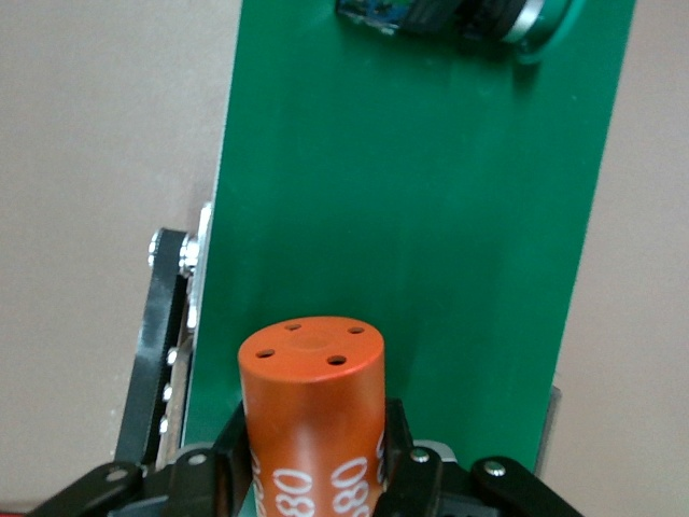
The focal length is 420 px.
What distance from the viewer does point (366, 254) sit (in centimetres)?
16.2

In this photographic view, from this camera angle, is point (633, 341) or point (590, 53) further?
point (633, 341)

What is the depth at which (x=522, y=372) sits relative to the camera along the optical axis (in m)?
0.174

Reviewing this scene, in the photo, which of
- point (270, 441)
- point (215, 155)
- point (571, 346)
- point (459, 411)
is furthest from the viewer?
point (571, 346)

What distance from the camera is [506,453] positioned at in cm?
17.7

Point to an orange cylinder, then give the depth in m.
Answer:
(312, 400), 0.112 m

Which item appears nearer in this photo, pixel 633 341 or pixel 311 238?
pixel 311 238

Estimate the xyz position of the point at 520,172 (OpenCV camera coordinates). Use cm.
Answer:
(6.9, -3.6, 16.5)

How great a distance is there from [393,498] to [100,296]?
0.188 meters

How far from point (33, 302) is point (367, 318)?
17.3cm

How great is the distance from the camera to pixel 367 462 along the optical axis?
0.124 m

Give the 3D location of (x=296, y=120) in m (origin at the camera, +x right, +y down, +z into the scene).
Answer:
(-0.019, -0.053, 0.154)

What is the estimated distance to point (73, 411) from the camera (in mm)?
217

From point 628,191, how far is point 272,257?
0.224m

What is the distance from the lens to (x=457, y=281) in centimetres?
16.8

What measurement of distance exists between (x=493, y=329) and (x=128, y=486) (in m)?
0.136

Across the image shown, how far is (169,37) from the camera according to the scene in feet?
0.676

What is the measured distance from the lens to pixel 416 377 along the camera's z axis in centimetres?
16.9
